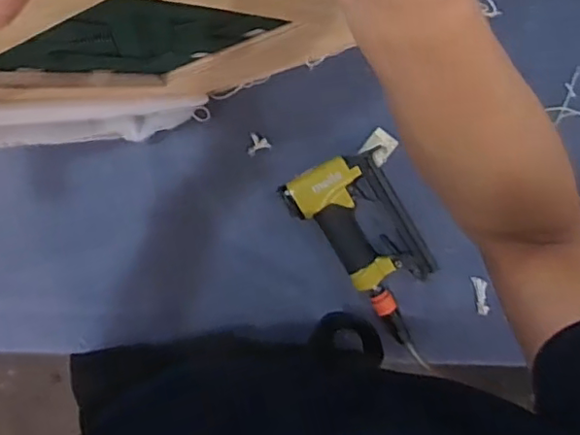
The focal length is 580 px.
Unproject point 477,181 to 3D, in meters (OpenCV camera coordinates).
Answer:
(0.107, -0.021, 0.329)

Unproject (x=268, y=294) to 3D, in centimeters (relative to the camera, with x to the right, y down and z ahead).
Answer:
(-2.9, 10.1, 79.3)

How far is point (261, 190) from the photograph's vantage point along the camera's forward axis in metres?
0.78

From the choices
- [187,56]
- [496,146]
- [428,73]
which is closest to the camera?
[428,73]

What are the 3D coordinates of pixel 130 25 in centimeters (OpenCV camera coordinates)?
(-12.0, -14.5, 42.7)

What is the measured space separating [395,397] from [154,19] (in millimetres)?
322

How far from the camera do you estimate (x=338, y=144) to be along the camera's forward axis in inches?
29.28

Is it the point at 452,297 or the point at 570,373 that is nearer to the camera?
the point at 570,373

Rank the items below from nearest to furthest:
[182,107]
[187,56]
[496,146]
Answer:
1. [496,146]
2. [187,56]
3. [182,107]

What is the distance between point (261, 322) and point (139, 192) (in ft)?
0.78

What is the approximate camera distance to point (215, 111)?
0.76 meters

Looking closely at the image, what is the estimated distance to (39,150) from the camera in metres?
0.76

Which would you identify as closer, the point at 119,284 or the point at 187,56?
the point at 187,56

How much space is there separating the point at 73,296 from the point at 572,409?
64.9 cm

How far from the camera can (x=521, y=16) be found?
0.75m

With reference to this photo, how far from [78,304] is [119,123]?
264 mm

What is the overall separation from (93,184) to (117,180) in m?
0.03

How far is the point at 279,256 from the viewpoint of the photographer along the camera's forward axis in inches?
31.12

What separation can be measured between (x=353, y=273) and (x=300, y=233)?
0.09m

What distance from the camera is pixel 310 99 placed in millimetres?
731

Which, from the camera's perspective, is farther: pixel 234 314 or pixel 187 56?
pixel 234 314

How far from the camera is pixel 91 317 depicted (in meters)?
0.79

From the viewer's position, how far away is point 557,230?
350mm
